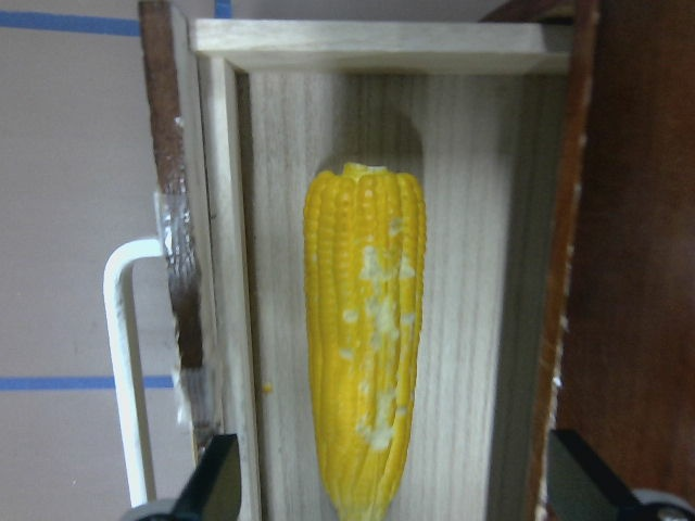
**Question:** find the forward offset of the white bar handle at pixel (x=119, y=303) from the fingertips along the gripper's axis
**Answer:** 4.6 centimeters.

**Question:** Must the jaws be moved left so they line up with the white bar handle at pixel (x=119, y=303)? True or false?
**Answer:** True.

